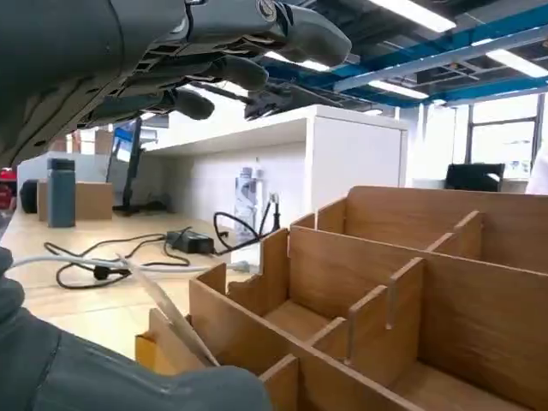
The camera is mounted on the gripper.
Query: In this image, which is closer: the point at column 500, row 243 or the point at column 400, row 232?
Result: The nearer one is the point at column 500, row 243.
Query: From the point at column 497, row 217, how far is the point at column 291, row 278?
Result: It's about 13.0 centimeters.
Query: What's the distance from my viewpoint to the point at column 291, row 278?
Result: 25.7 centimeters from the camera.
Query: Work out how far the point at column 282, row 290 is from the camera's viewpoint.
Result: Somewhere near 25.6 centimeters.
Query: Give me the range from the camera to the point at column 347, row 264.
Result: It's 22.3 centimeters away.
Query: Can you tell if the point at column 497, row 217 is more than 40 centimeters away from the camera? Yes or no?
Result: no
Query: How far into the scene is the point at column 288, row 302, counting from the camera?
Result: It's roughly 25.8 centimeters from the lens.
